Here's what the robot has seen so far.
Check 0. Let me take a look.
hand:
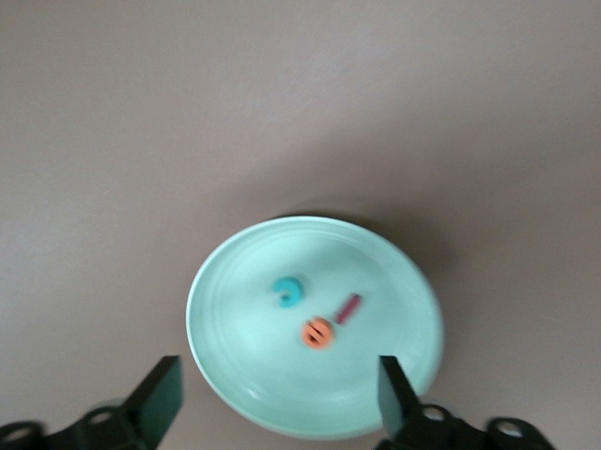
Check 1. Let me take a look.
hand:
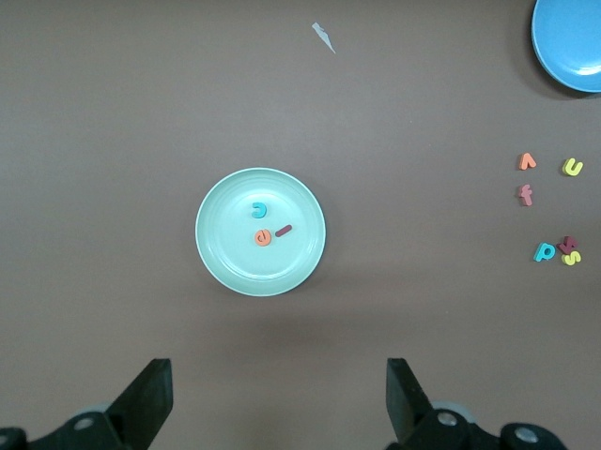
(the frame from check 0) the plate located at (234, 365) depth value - 31.3 centimetres
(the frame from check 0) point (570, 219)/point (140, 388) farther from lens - Point (570, 219)
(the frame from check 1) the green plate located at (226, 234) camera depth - 57.0 centimetres
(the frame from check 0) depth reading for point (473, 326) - 29.3 centimetres
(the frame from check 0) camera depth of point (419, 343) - 28.4 centimetres
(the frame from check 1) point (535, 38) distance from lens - 53.3 centimetres
